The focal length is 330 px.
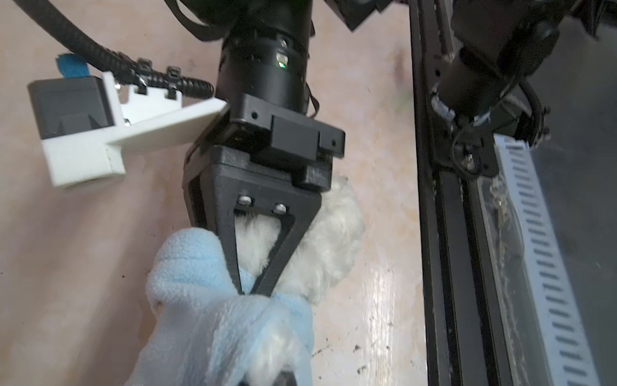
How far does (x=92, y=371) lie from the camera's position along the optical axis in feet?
0.701

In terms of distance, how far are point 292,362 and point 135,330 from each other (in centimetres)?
20.6

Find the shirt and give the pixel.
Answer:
(190, 366)

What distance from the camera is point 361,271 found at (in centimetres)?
30.4

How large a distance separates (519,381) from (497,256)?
3.98 inches

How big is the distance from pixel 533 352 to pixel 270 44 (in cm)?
30.1

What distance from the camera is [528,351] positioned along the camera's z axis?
0.292 meters

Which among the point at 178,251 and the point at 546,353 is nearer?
the point at 178,251

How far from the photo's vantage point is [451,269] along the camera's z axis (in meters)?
0.323

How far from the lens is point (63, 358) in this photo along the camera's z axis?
0.213 metres

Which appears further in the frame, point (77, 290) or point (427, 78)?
point (427, 78)

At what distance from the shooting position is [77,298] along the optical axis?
237 millimetres

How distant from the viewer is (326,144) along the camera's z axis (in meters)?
0.173

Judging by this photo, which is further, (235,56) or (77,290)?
(77,290)

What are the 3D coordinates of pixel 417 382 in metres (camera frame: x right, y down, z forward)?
(0.081, 0.135, 0.262)

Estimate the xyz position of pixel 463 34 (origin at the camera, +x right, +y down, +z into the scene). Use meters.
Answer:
(0.151, -0.148, 0.362)

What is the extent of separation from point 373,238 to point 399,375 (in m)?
0.111

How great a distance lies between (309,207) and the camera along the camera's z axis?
187 millimetres
